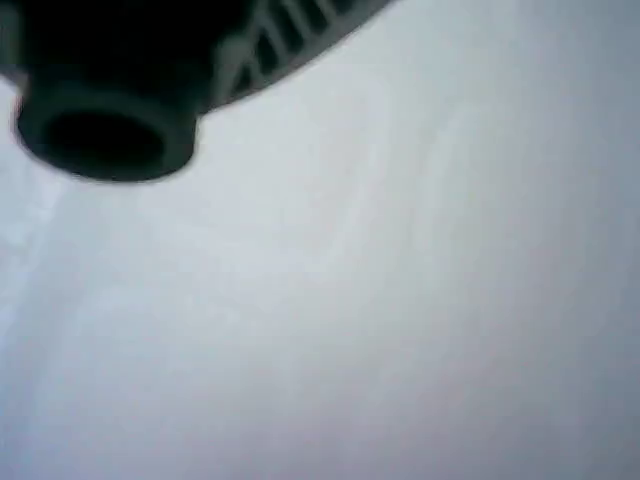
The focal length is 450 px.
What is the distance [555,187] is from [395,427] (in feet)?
0.525

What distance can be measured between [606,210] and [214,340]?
227 mm

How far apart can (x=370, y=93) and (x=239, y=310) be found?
0.136 meters

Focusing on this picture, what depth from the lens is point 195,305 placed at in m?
0.248

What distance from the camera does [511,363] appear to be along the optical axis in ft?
0.844

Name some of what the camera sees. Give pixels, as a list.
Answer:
- black sleeve (105, 135)

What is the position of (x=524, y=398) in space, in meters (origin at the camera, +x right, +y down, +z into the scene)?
(0.120, 0.094, 0.260)

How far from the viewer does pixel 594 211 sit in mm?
250

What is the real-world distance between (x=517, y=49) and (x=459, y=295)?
13.4 cm

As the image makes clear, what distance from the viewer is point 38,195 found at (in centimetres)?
24.0

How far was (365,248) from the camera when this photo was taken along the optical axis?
0.813 ft

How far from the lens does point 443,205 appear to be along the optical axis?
9.72 inches

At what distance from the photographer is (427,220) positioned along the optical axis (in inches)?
9.74

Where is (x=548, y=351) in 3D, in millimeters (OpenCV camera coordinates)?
(132, 67, 257)

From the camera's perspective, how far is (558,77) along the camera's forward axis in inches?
9.50
